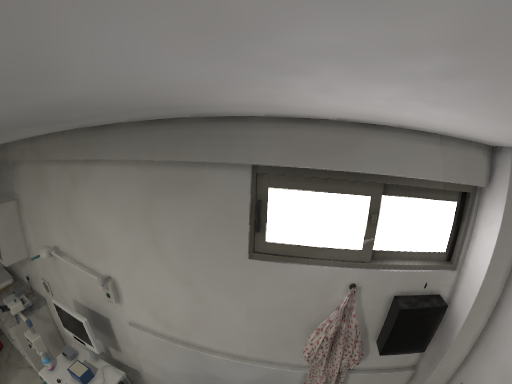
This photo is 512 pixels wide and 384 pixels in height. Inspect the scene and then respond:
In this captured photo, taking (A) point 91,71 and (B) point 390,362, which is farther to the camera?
(B) point 390,362

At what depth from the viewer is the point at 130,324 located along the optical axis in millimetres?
1219

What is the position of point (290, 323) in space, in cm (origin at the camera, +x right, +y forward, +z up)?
(15.9, 97.2, -60.5)

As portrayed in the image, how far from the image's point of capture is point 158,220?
1.016m

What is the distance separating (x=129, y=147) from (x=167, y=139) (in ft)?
0.692

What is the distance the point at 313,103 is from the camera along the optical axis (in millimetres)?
493

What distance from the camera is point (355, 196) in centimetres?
84.4

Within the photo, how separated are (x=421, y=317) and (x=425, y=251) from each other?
0.290 metres

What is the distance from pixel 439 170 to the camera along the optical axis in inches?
26.80

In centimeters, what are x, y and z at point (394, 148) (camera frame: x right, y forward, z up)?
(47.4, 71.0, 14.9)

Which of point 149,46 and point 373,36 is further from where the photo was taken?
point 149,46

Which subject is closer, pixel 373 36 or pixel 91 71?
pixel 373 36

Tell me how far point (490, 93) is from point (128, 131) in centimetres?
114.4

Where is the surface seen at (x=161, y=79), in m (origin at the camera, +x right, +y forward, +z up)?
(-0.145, 0.316, 0.172)

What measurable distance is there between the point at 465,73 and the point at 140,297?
1516 mm

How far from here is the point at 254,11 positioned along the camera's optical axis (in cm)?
13.7

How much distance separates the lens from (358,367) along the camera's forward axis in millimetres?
950

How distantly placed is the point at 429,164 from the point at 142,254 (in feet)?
4.339

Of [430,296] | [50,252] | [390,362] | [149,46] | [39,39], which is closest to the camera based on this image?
[39,39]

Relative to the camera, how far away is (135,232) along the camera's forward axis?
3.491ft

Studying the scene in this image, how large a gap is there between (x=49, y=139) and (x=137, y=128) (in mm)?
812

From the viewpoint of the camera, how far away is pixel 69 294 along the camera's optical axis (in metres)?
1.394

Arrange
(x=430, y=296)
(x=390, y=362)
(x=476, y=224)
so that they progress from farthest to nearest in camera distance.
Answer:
(x=390, y=362)
(x=430, y=296)
(x=476, y=224)
